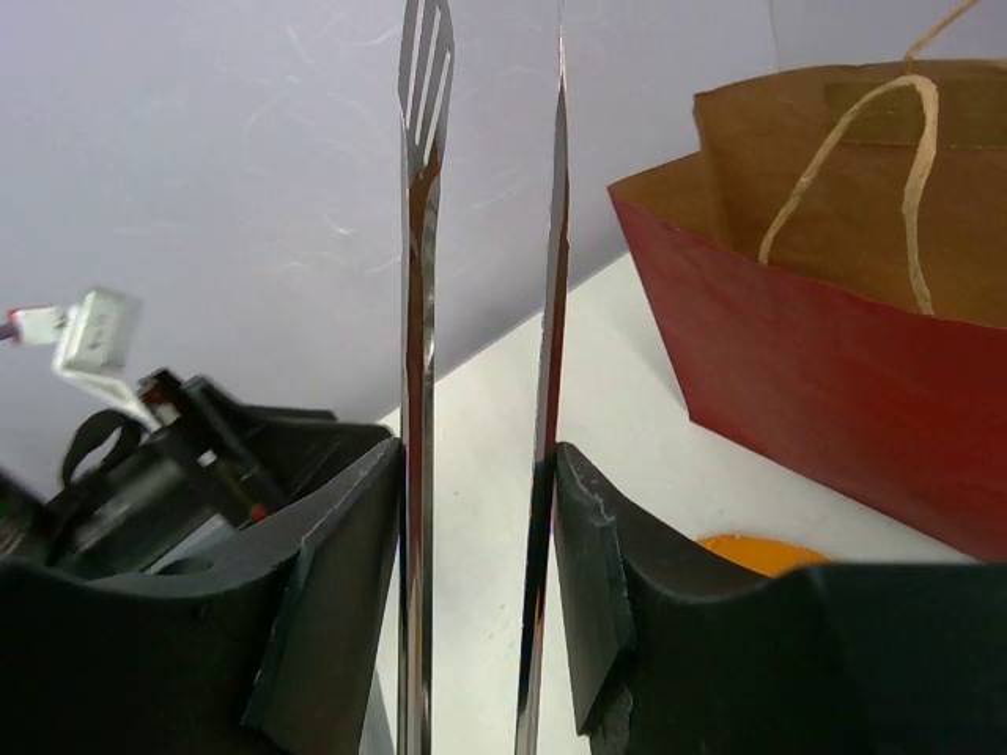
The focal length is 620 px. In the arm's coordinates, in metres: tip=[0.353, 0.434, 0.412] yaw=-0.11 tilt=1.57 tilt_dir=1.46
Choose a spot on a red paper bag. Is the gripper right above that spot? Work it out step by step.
Red paper bag: at (809, 357)
Where the gripper would land: (740, 728)
Error right in the picture ≈ 0.101 m
Error up in the picture ≈ 0.144 m
Picture right, in the arm's axes = (cos(yaw), sin(yaw)) = (cos(-0.11), sin(-0.11)) = (0.994, -0.110)
Picture up, in the arm's axes = (-sin(yaw), cos(yaw)) = (0.110, 0.994)
Move = error right × picture right + error up × picture up = 0.101 × (0.994, -0.110) + 0.144 × (0.110, 0.994) = (0.116, 0.132) m
New position = tip + move = (0.353, 0.434) + (0.116, 0.132) = (0.469, 0.566) m
Distance to move = √(0.116² + 0.132²) = 0.176 m
Lined up (within 0.02 m)? 0.176 ≥ 0.02, so no
